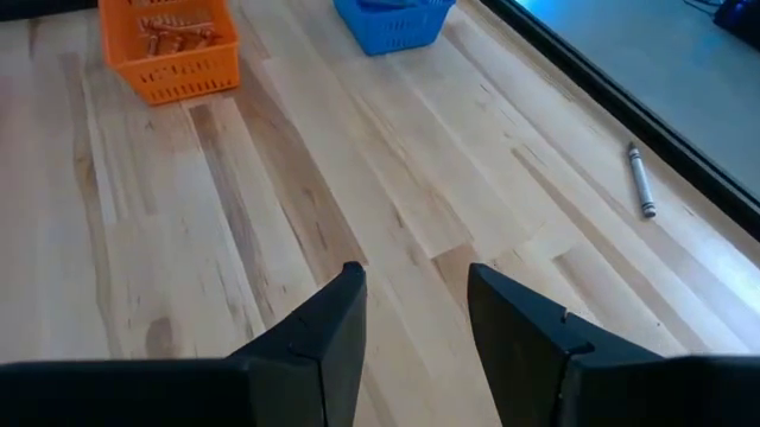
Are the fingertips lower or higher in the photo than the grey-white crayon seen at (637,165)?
The fingertips are lower in the photo.

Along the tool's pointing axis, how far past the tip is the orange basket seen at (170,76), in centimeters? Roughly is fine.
The orange basket seen at (170,76): 28 cm.

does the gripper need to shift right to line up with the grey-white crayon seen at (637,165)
yes

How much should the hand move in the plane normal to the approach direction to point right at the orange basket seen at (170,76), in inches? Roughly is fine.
Shift 8 in left and 2 in up.

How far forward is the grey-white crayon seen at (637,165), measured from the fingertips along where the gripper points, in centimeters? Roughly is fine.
27 cm forward.

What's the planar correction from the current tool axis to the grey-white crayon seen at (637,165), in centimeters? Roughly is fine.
It's 23 cm right and 3 cm down.

